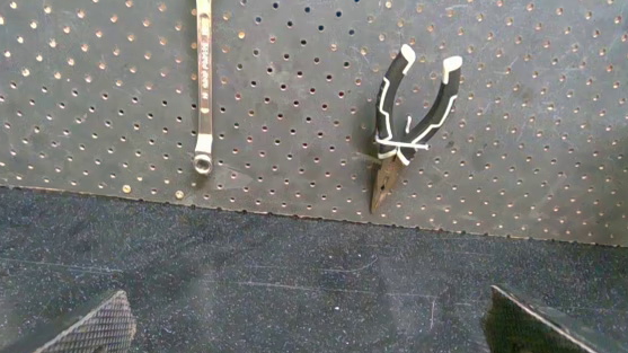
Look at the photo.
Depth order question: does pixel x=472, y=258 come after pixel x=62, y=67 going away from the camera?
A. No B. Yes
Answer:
B. Yes
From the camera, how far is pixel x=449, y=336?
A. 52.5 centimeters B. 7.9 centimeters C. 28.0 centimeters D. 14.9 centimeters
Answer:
C. 28.0 centimeters
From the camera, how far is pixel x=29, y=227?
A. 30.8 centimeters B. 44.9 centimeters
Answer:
A. 30.8 centimeters
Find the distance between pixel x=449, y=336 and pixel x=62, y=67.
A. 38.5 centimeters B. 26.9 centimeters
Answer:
A. 38.5 centimeters
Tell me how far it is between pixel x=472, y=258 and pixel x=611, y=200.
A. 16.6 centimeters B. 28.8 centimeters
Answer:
A. 16.6 centimeters
